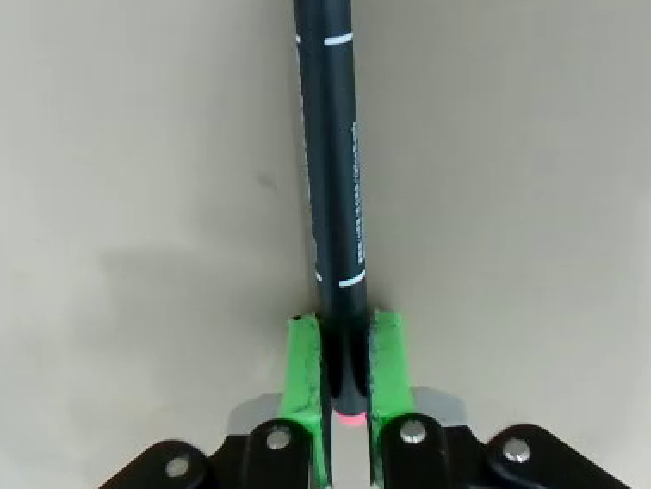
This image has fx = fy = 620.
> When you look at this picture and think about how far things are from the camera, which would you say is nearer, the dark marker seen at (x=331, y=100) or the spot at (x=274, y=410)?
the dark marker seen at (x=331, y=100)
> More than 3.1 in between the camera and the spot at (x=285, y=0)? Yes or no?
yes
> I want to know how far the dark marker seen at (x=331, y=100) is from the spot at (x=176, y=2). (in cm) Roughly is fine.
roughly 4 cm
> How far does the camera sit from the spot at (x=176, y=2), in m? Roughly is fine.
roughly 0.11 m
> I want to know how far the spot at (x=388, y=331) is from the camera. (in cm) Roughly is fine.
roughly 14 cm
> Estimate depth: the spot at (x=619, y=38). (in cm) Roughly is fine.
roughly 11 cm
